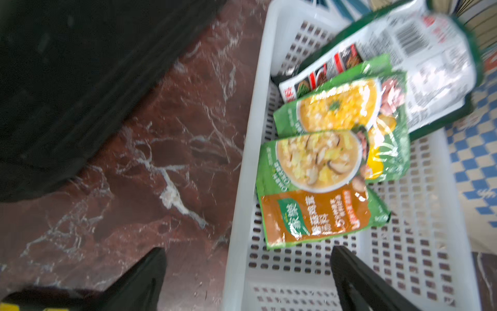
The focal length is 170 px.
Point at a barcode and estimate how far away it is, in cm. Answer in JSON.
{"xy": [411, 40], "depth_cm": 20.7}
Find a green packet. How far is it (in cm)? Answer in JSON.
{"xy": [318, 202], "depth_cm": 21.1}
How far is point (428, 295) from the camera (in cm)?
19.9
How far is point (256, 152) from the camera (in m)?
0.145
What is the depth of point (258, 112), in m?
0.153
